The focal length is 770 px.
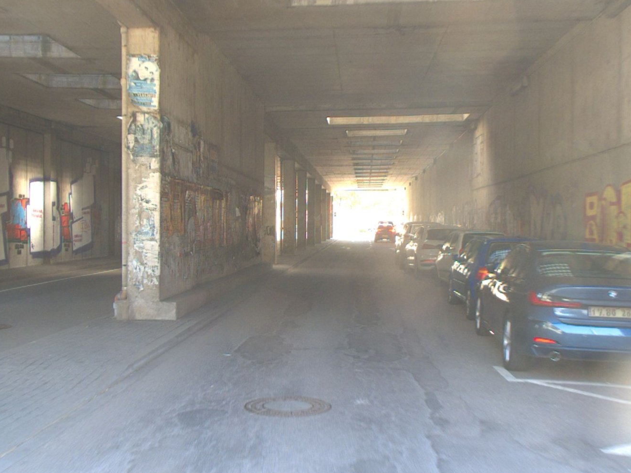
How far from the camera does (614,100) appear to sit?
12.8m

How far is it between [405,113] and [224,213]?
33.2 feet

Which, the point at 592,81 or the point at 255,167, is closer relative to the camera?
the point at 592,81

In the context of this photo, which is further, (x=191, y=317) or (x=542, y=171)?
(x=542, y=171)

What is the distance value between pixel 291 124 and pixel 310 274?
6.19 m

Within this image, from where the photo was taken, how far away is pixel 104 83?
20.7 metres

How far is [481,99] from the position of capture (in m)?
23.7

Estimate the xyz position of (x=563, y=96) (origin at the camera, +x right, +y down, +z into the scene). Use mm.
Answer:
(5155, -2779, 15913)

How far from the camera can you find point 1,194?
24692 mm

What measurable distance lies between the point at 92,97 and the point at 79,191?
10113 millimetres

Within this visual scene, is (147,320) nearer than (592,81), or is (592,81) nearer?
(147,320)

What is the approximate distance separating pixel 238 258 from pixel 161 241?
7262 millimetres

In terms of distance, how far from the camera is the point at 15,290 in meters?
19.1

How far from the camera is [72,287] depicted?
64.8 feet

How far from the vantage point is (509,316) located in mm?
9059

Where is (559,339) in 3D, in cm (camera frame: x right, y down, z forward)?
(253, 102, 798)

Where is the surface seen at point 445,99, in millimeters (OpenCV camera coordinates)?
(4024, -4015, 23716)

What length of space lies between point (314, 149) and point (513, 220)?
16.5 metres

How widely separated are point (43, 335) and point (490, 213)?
54.5ft

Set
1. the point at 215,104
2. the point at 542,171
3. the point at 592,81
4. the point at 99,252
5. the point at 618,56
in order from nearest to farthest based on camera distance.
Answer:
the point at 618,56 → the point at 592,81 → the point at 215,104 → the point at 542,171 → the point at 99,252

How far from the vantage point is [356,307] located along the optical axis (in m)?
15.0

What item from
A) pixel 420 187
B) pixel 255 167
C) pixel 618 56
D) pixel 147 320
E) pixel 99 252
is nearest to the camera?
pixel 147 320

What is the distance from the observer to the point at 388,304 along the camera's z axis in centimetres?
1561
